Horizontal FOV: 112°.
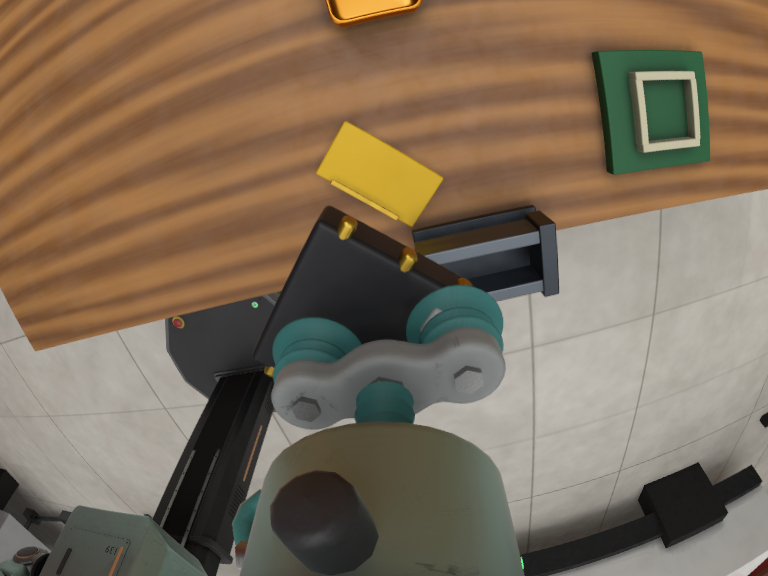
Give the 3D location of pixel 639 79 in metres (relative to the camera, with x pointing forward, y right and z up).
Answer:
(0.310, 0.268, 0.219)

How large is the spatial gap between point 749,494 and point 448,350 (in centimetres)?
341.4

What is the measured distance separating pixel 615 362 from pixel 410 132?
1.664 m

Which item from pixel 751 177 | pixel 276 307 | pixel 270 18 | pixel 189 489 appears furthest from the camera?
pixel 189 489

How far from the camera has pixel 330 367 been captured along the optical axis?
0.368ft

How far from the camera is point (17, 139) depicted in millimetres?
361

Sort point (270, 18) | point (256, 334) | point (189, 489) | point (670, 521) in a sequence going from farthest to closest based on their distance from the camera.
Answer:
point (670, 521) > point (256, 334) > point (189, 489) > point (270, 18)

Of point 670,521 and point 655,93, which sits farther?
point 670,521

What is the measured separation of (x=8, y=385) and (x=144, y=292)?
2.764 m

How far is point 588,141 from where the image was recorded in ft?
1.236

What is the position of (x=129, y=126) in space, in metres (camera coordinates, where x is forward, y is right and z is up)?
(0.370, -0.302, 0.192)

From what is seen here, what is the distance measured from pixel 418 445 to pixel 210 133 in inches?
16.63

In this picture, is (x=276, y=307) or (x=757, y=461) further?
(x=757, y=461)

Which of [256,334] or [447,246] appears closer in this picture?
[447,246]

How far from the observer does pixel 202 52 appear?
337 mm

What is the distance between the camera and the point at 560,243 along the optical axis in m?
1.325

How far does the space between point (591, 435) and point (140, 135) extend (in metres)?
2.222

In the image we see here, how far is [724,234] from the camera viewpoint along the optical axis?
4.179ft

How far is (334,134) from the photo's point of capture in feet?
1.257

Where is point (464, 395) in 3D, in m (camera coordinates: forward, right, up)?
(0.109, 0.023, -0.031)

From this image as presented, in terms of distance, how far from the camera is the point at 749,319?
4.839ft

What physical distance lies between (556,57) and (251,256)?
41.2 cm

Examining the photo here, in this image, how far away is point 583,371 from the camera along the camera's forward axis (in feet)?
5.234
